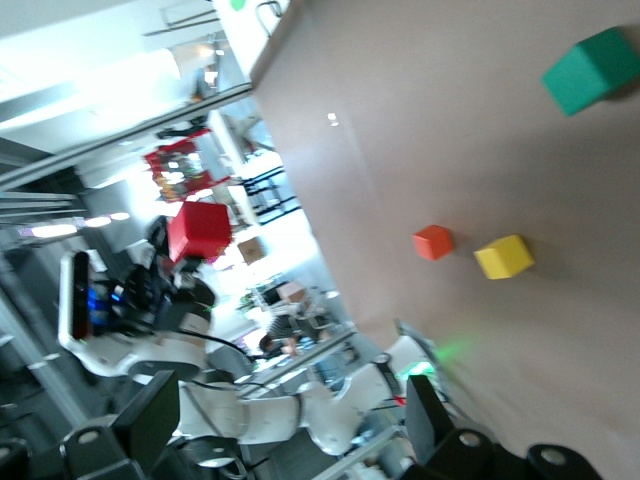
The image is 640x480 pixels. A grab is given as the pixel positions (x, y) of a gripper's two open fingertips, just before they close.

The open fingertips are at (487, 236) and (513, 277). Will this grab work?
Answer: Yes

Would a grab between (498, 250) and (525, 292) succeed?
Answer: No

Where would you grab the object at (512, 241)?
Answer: [[498, 233], [518, 274]]

